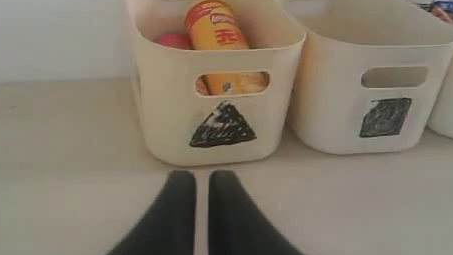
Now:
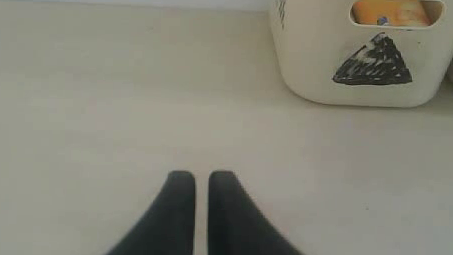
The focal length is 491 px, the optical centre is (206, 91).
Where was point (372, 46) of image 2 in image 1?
[218, 113]
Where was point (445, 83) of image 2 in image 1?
[286, 133]
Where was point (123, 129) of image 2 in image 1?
out of view
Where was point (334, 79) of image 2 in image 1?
[191, 144]
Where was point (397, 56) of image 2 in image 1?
[240, 119]
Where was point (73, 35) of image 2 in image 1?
out of view
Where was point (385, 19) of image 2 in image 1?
[229, 85]
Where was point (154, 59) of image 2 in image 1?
[17, 141]
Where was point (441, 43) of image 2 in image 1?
[274, 104]
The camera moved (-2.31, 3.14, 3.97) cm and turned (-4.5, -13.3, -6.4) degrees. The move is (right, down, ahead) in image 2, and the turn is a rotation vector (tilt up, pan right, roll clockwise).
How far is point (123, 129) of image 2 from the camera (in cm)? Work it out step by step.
In image 1: out of view, so can't triangulate
Depth by eye ≈ 45.5 cm
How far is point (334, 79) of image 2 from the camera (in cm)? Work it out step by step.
In image 1: (191, 144)
Lens distortion: small
Corrected for the turn = (191, 144) rotated by (4.5, 13.3, 6.4) degrees = (302, 110)
Parallax in x = 302 - 334 = -32 px
Pixels from centre = 302 - 206 = 96 px
Depth = (focal length × move right - pixels from centre × move ahead) / parallax = (491 × (-2.31) - 96 × 3.97) / (-32) = (-1134.21 - 381.12) / (-32) = -1515.33 / (-32) = 47.4 cm
